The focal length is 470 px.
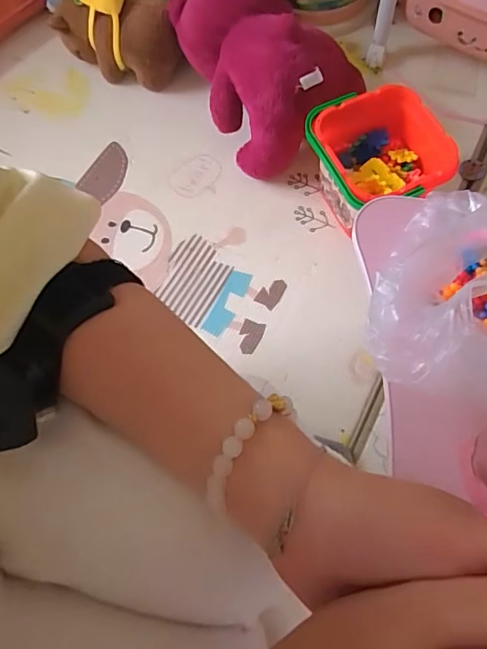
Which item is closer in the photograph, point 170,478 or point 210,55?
point 170,478

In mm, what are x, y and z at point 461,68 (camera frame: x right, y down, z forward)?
(423, -498, 808)

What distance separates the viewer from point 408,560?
6.23 inches

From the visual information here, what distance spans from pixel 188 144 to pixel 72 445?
0.704 metres

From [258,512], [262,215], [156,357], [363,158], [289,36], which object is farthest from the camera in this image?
[262,215]

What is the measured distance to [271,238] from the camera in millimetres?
769

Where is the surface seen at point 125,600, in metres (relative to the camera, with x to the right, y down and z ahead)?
(-0.053, 0.128, 0.252)

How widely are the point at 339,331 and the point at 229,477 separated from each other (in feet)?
1.758

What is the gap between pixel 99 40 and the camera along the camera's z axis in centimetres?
83.3

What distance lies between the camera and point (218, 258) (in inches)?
30.08

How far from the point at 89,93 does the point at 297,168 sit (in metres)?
0.447

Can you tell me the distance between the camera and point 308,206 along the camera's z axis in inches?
30.49

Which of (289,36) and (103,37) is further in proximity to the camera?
(103,37)

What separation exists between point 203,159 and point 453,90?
49.4 centimetres

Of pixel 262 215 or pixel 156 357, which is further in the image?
pixel 262 215

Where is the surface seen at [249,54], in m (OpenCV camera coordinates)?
(0.009, -0.414, 0.668)

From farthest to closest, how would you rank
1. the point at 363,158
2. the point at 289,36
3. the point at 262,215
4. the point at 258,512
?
the point at 262,215 > the point at 363,158 > the point at 289,36 > the point at 258,512

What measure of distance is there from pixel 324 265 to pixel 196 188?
26.6 cm

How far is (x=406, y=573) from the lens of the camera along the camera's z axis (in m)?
0.158

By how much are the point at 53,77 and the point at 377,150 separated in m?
0.658

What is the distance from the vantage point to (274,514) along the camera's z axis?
0.190 m

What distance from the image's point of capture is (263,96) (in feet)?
2.200

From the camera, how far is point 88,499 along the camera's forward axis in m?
0.248
